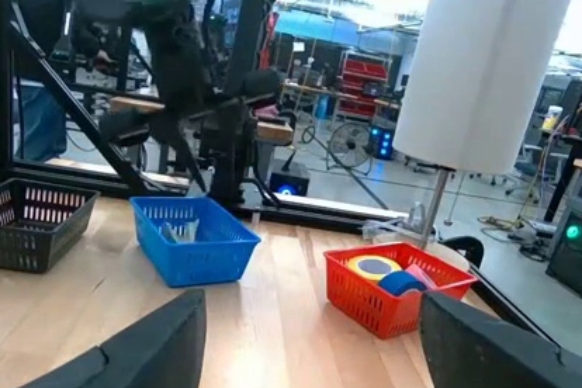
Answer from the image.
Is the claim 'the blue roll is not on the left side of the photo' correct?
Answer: yes
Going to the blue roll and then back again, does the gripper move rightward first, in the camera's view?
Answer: yes
